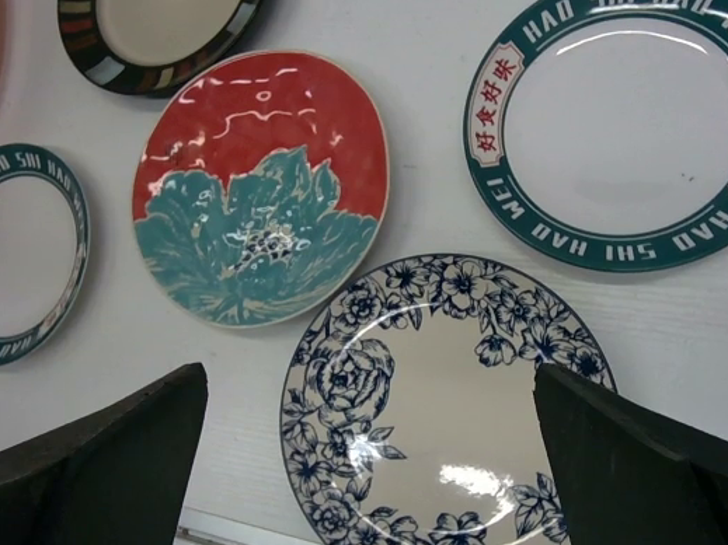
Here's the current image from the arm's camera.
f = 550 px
Q: Say whether the surface at (x=302, y=32) sits closer to the lens than the surface at (x=383, y=216) does. Reply YES or NO.
A: NO
Q: From this vantage point, how far off is the surface at (x=105, y=306)? Give it in cm. A rough figure will do. Leave out the unit.
A: 46
Q: Tell me how far it is between the surface at (x=21, y=460) and the surface at (x=596, y=317). Give it in cm. A rough figure will do. Leave out the unit.
A: 33
Q: From the viewpoint of this shot, is the surface at (x=602, y=503) under 16 cm away? Reply YES or NO.
A: YES
Q: Of the surface at (x=21, y=460) and the surface at (x=596, y=317), which has the smaller depth?
A: surface at (x=21, y=460)
Q: The surface at (x=355, y=423) is how far from the camera? Give it in cm. A rough figure will do. Leave out the unit.
A: 38
Q: what is distance between the surface at (x=302, y=32) and the surface at (x=602, y=503)
Give it in cm. A rough figure will do. Leave out the unit.
A: 43
